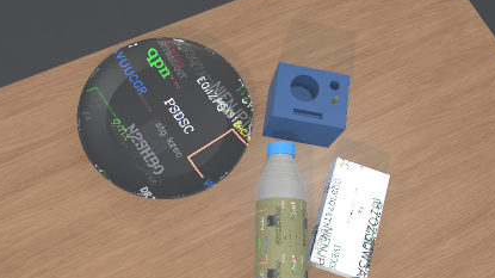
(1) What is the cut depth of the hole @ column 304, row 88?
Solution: Roughly 1 in.
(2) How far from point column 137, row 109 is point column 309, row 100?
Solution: Roughly 8 in.
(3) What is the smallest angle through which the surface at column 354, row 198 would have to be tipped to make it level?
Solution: Roughly 0 deg.
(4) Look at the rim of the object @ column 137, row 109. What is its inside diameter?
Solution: Roughly 7 in.
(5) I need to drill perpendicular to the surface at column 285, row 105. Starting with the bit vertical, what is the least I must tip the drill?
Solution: Roughly 0 deg.
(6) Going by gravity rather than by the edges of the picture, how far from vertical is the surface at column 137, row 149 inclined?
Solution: Roughly 90 deg.
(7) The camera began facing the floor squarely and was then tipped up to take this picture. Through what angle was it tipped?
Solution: Roughly 20 deg.
